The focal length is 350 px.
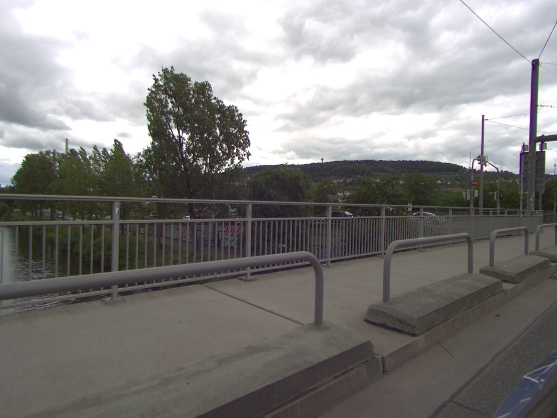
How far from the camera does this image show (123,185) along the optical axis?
63245mm

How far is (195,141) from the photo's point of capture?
1882 inches

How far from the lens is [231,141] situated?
46128mm

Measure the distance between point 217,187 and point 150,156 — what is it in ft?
35.1

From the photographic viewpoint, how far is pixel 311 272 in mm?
37373

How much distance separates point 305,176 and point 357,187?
10525mm

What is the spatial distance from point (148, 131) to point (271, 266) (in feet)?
72.5

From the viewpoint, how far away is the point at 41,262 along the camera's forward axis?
3.72 meters

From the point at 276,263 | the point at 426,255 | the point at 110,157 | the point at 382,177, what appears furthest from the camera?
the point at 110,157

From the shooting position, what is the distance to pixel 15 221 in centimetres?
360

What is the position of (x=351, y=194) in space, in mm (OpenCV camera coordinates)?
(5980, -1202, 29160)

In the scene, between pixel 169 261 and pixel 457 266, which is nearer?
pixel 457 266

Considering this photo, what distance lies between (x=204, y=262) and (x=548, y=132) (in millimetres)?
37339

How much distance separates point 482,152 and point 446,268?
31235mm

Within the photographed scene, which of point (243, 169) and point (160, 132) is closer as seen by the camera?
point (160, 132)

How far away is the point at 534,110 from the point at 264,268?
79.1ft

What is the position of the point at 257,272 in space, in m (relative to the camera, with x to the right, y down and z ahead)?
(-2.13, 6.12, 34.69)

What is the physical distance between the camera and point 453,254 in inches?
386

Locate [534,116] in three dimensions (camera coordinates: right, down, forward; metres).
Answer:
(15.51, -5.44, 21.98)

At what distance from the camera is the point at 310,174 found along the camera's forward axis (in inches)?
1540

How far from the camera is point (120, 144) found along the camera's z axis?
234 feet

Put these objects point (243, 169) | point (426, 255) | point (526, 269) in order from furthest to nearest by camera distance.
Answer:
point (243, 169) → point (426, 255) → point (526, 269)

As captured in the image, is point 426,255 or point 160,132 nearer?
point 426,255
